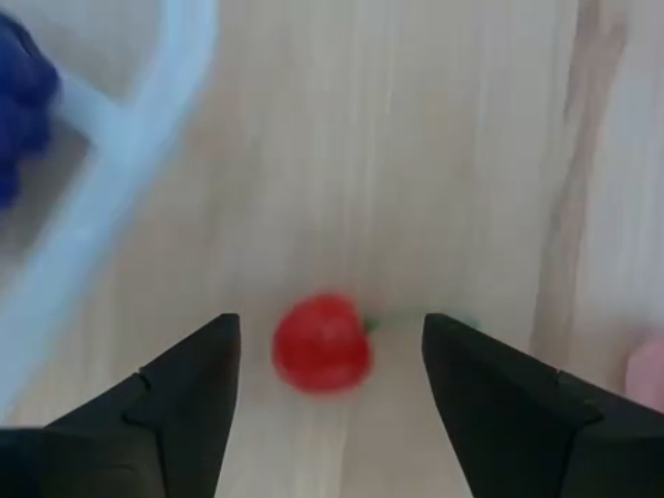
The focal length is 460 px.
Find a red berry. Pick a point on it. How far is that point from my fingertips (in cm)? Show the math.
Where the fingertips would meet: pixel (336, 338), depth ≈ 11.0 cm
Red berry: pixel (320, 347), depth ≈ 10.9 cm
Ahead = object depth − fingertip depth = 10.9 − 11.0 = -0.1 cm
Right of the fingertips ≈ -0.4 cm
Down from the fingertips ≈ 0.2 cm
Total distance = √(ahead² + right² + down²) = √((-0.1)² + (-0.4)² + 0.2²) = 0.5 cm
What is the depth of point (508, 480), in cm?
7.2
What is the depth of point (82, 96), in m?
0.13
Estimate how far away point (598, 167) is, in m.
0.12
